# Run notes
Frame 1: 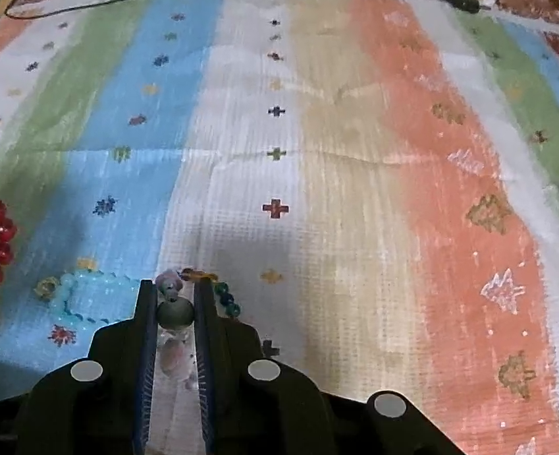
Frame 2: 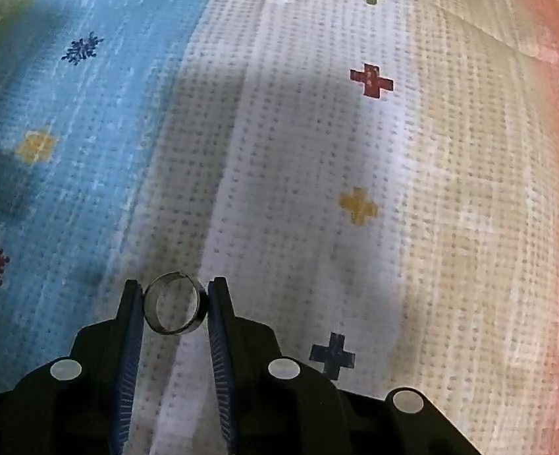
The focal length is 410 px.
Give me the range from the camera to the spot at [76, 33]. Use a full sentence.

The spot at [76, 33] lies at roughly 6.9 inches from the camera.

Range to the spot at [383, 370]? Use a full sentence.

The spot at [383, 370] has a depth from the camera of 5.4 inches.

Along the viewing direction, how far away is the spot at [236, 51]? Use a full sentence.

In this image, the depth of the spot at [236, 51] is roughly 6.8 inches.

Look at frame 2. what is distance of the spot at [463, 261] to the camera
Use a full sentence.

The scene depth at the spot at [463, 261] is 6.0 inches.

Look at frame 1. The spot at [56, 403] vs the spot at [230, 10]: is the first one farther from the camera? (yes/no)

no

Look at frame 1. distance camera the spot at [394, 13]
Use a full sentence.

The spot at [394, 13] sits 21.7 inches from the camera.

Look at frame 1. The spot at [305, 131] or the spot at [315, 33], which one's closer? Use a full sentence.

Of the spot at [315, 33] and the spot at [305, 131], the lower depth value goes to the spot at [305, 131].

